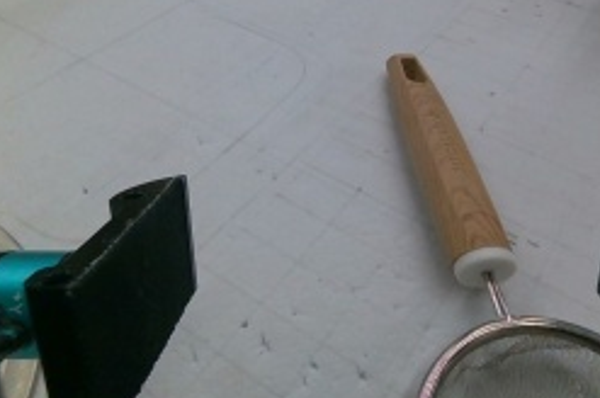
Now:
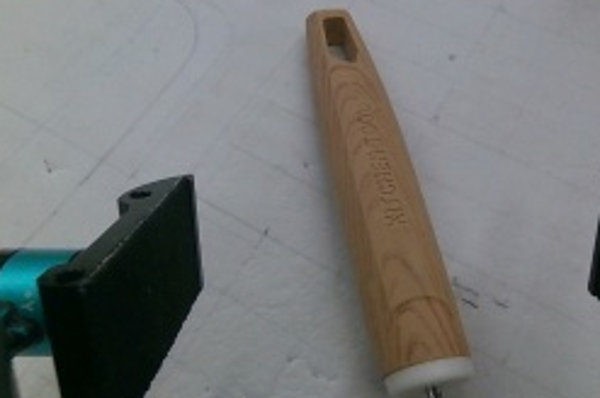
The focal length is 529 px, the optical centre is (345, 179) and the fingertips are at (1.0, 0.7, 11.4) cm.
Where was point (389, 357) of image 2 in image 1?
[458, 246]
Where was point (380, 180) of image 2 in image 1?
[447, 147]
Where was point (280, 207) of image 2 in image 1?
[369, 175]
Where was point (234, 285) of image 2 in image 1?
[337, 219]
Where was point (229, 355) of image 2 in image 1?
[334, 261]
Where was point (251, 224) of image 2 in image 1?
[348, 184]
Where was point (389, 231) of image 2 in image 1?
[455, 175]
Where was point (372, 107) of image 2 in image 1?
[440, 110]
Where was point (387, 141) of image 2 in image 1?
[451, 128]
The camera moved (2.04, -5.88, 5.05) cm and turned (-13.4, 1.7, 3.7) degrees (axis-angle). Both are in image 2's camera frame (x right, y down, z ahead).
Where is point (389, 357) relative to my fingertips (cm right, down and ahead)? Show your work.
Match in image 1: (458, 246)
Lens distortion: small
Without the rotation = (458, 246) rotated by (13.4, -1.7, -3.7) degrees = (442, 115)
Shift in y = 115 - 357 = -242 px
Pixels from centre = 115 - 179 = -64 px
Depth = (focal length * move down - pixels from centre * move ahead) / shift = (529 * (-5.88) - (-64) * 5.05) / (-242) = (-3110.52 - (-323.2)) / (-242) = -2787.32 / (-242) = 11.5 cm
Right of the camera = (x - centre x) * depth / focal length = (389 - 345) * 11.5 / 529 = 1.0 cm
Down from the camera = (y - centre y) * depth / focal length = (357 - 179) * 11.5 / 529 = 3.9 cm
From the fingertips = (right, down, depth) - fingertips = (1.0, 3.9, 11.5) - (1.0, 0.7, 11.4) = (0.0, 3.2, 0.1) cm
Would closing now pinch that exact spot? no
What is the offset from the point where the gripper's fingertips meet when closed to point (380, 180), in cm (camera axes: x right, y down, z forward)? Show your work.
Match in image 1: (447, 147)
Lens distortion: small
Without the rotation = (447, 147) rotated by (13.4, -1.7, -3.7) degrees = (428, 13)
Shift in y = 13 - 180 = -167 px
Pixels from centre = 13 - 179 = -166 px
Depth = (focal length * move down - pixels from centre * move ahead) / shift = (529 * (-5.88) - (-166) * 5.05) / (-167) = (-3110.52 - (-838.3)) / (-167) = -2272.22 / (-167) = 13.6 cm
Right of the camera = (x - centre x) * depth / focal length = (380 - 345) * 13.6 / 529 = 0.9 cm
Down from the camera = (y - centre y) * depth / focal length = (180 - 179) * 13.6 / 529 = 0.0 cm
From the fingertips = (right, down, depth) - fingertips = (0.9, 0.0, 13.6) - (1.0, 0.7, 11.4) = (-0.1, -0.7, 2.2) cm
Would closing now pinch that exact spot? no
